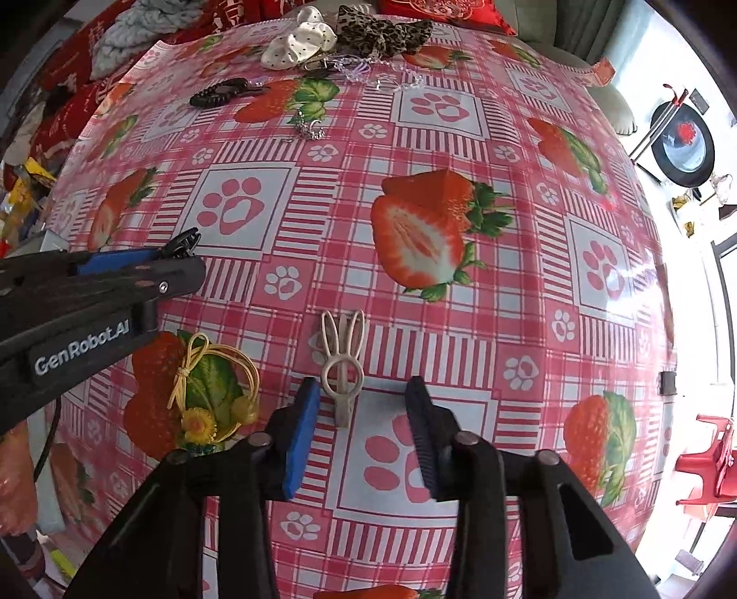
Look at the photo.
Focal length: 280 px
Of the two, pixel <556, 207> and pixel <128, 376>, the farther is pixel <556, 207>.
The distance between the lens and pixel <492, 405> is 12 centimetres.
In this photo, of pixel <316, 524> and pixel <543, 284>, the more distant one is pixel <543, 284>.
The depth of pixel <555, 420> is 12 centimetres.
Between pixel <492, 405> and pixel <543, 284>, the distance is 7 centimetres.
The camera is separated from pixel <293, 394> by 13 centimetres.
